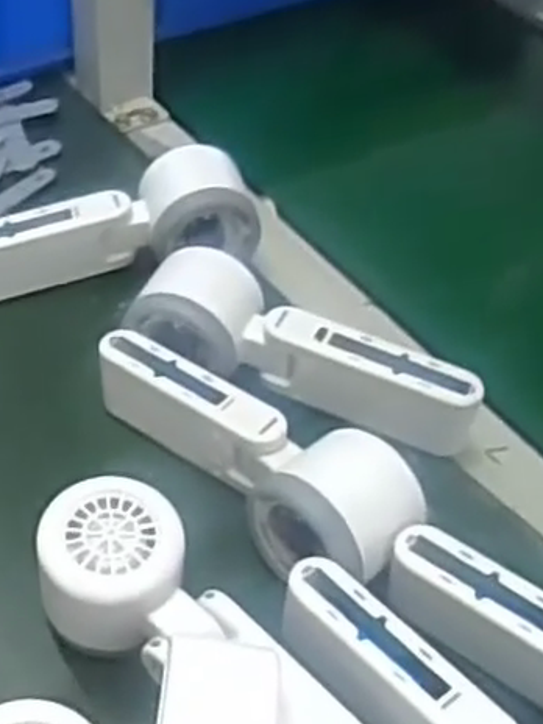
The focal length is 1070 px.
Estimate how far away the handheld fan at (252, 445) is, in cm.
47.7
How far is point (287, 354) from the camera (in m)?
0.482
